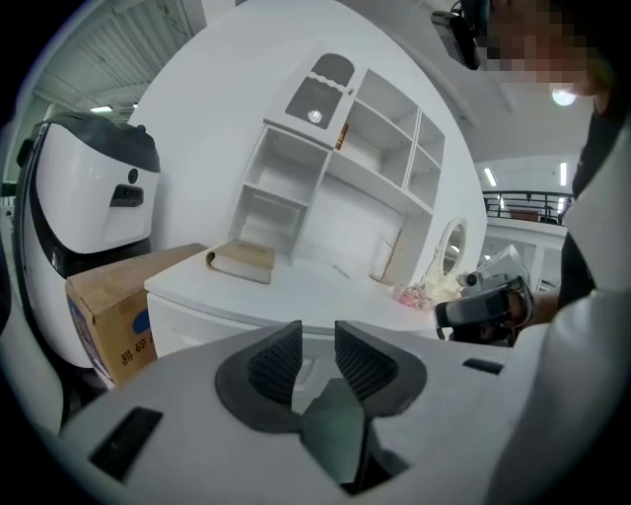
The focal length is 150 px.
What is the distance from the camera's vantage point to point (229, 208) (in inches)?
18.68

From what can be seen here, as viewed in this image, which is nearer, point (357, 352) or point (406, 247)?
point (357, 352)

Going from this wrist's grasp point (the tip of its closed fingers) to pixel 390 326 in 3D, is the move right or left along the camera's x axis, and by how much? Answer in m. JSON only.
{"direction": "right", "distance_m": 0.175}

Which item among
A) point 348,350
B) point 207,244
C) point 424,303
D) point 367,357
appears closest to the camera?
point 367,357

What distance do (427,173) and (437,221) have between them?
54.5 cm

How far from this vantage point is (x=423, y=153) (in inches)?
26.09

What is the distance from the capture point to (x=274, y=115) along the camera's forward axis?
0.428 meters

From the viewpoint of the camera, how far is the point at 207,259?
0.296 meters

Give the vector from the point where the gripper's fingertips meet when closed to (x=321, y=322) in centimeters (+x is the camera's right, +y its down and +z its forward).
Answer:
(0.0, 8.1, 16.0)

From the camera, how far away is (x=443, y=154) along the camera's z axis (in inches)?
27.43

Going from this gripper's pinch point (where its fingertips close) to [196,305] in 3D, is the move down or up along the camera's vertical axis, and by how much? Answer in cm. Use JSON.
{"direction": "down", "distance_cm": 2.9}

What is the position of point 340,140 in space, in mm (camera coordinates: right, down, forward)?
(108, -531, 606)

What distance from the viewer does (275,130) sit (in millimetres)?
460

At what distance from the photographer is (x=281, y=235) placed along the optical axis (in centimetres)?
78.5

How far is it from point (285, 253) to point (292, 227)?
5.92 inches

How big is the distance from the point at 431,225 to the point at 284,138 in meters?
0.913

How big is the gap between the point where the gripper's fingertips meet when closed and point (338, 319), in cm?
21.3

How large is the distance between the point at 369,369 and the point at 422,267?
146.3 centimetres

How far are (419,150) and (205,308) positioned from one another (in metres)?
1.108

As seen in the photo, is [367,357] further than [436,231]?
No

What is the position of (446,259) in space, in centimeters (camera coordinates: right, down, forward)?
(141.0, 8.4, 134.2)

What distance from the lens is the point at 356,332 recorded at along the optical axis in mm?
87

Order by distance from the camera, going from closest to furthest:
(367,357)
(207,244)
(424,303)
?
(367,357) < (424,303) < (207,244)

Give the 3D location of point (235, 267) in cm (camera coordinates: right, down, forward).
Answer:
(-19.2, 3.6, 31.9)

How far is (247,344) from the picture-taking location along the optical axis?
68 mm

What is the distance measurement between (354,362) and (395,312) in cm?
45.4
